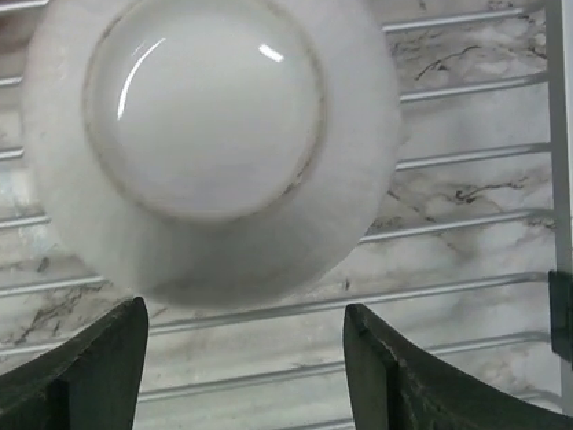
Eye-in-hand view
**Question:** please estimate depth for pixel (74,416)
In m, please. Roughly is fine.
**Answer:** ~0.09 m

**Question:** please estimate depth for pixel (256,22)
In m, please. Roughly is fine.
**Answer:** ~0.13 m

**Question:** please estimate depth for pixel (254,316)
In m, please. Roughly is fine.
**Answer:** ~0.24 m

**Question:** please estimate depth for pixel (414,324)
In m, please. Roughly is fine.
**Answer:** ~0.25 m

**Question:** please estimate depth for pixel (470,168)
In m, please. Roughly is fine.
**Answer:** ~0.24 m

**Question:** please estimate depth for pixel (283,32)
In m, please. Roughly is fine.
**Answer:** ~0.13 m

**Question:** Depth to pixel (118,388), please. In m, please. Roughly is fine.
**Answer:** ~0.12 m

